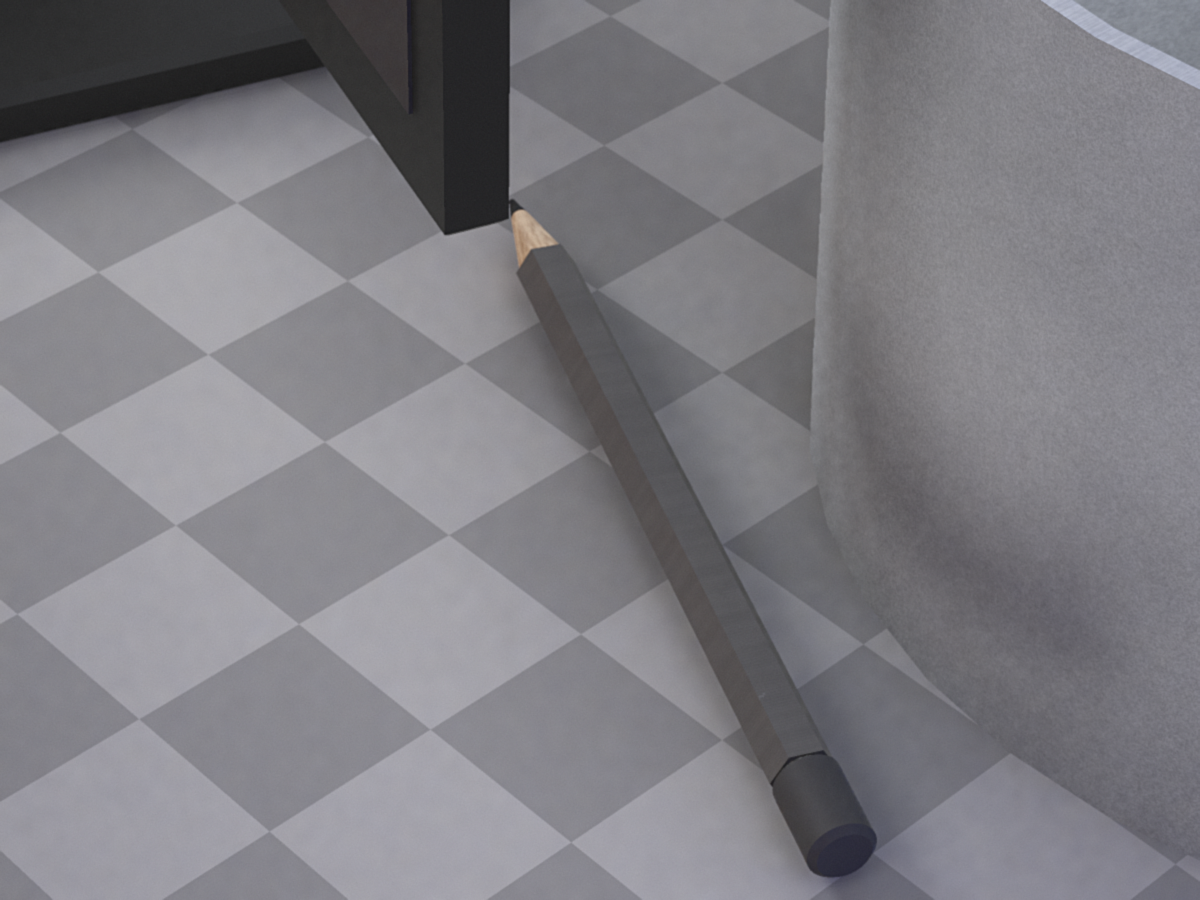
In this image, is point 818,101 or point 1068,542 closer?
point 1068,542

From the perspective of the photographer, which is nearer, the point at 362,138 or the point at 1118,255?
the point at 1118,255

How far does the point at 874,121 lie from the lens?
0.422 meters

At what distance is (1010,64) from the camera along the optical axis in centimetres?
38.3

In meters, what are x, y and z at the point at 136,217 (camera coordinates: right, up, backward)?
(-0.074, 0.037, -0.531)

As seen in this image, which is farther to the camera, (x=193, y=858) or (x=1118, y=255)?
(x=193, y=858)

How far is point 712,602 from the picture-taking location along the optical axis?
45.2 cm

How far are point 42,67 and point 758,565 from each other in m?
0.158

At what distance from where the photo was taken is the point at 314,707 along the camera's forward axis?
44.8cm

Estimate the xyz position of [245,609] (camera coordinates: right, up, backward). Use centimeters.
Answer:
(-4.9, -2.2, -46.2)

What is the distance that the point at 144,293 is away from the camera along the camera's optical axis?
51.6cm

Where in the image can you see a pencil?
(695, 563)

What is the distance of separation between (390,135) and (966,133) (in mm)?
69

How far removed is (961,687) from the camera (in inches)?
17.63

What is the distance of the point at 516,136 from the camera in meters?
0.551

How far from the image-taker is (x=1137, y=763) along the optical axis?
42.6 cm

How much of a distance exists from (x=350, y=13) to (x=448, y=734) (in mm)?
107

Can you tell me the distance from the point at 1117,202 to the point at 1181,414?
0.090 feet
